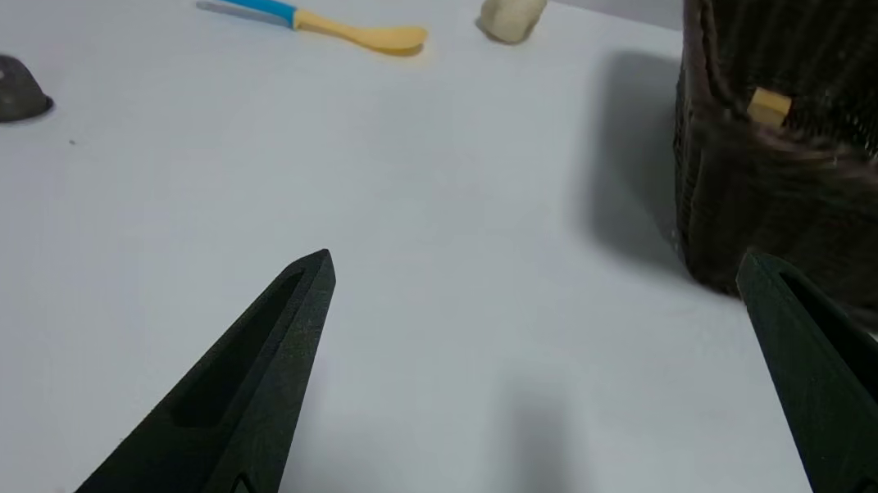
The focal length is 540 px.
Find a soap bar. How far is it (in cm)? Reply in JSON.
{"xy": [504, 18], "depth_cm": 44.9}
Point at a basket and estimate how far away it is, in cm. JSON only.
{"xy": [862, 190], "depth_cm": 21.0}
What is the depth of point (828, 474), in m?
0.090
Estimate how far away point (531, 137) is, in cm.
36.7
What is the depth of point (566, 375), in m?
0.241
